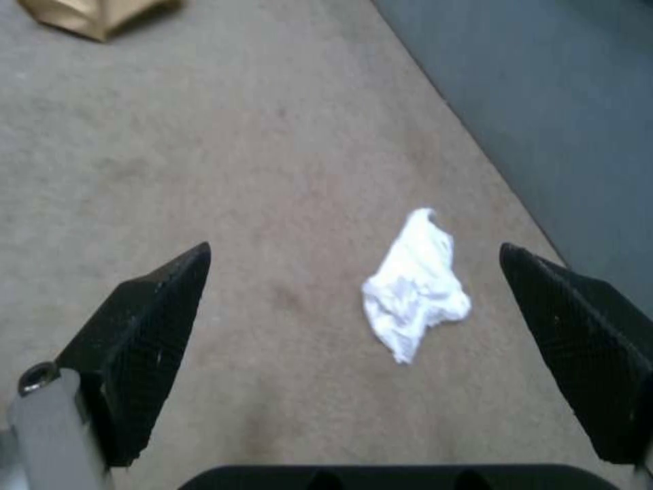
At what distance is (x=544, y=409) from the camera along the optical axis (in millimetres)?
215

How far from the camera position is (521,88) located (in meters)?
0.361

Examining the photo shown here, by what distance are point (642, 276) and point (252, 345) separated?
1.029 feet

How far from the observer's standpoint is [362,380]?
202mm

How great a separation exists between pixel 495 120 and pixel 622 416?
0.380 metres

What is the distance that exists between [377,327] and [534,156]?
253 mm

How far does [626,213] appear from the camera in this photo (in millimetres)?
276

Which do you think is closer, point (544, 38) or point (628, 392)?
point (628, 392)

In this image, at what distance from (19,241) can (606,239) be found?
1.485 ft

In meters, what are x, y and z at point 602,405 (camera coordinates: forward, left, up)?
(0.080, -0.067, -0.029)

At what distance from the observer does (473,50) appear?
42.5 cm

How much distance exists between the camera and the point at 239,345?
7.82 inches

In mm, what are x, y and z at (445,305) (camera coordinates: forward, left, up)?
(245, -89, -33)

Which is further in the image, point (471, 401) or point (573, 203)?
point (573, 203)

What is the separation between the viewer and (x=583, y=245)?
31.0cm

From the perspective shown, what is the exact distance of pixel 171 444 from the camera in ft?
0.532
